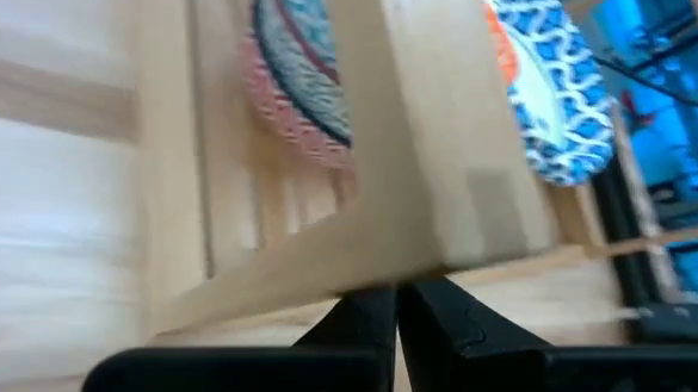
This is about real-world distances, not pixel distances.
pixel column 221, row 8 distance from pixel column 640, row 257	522mm
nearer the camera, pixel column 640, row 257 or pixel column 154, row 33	Pixel column 154, row 33
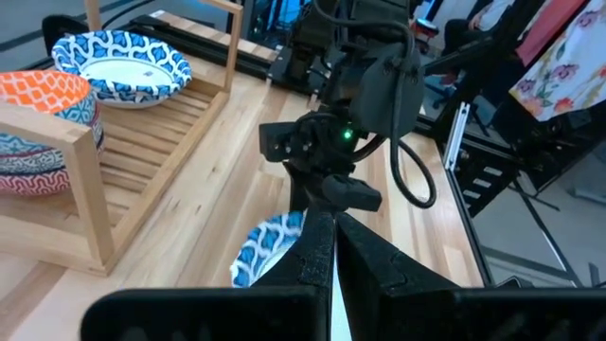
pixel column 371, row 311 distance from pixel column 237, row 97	614mm
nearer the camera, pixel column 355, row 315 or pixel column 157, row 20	Pixel column 355, row 315
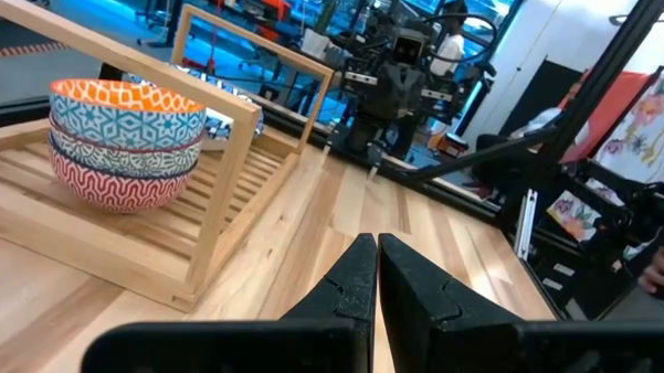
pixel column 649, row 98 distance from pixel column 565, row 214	1227mm
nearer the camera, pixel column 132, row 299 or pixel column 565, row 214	Pixel column 132, row 299
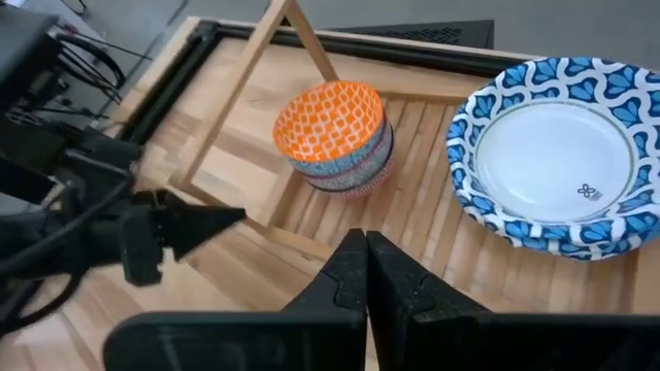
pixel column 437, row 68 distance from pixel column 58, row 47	961mm
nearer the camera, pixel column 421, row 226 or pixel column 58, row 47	Pixel column 421, row 226
